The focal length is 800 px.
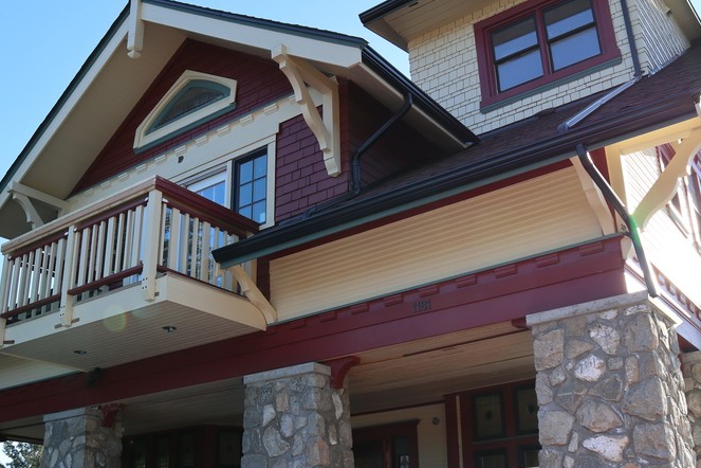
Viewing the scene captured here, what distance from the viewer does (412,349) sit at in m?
7.73

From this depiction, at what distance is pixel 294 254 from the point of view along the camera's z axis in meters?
8.42

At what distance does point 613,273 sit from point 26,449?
43.7 meters

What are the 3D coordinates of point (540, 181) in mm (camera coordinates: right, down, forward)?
(1622, -443, 6939)

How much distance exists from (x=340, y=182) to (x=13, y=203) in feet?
19.6

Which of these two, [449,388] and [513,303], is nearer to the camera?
[513,303]

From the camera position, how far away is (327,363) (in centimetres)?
791

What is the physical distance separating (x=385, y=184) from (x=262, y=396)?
2.62m

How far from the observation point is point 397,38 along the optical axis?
1279 cm

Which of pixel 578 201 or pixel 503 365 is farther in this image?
pixel 503 365

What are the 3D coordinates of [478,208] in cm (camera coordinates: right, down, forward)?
(114, -23, 725)

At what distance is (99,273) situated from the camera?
26.7 feet

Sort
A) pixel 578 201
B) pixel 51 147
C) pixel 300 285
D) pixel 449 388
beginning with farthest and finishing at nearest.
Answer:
1. pixel 51 147
2. pixel 449 388
3. pixel 300 285
4. pixel 578 201

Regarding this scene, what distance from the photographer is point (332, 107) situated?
29.0 ft

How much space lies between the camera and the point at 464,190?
652 cm

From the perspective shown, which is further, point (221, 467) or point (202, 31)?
point (221, 467)

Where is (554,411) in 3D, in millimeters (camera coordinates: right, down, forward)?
(1563, 1359, 6140)

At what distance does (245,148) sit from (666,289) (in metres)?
5.28

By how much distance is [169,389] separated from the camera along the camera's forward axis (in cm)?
909

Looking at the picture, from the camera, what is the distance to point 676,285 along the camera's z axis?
769cm

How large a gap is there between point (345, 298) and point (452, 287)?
1.19 meters

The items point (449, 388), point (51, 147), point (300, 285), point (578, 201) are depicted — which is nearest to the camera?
point (578, 201)

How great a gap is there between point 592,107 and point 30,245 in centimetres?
632
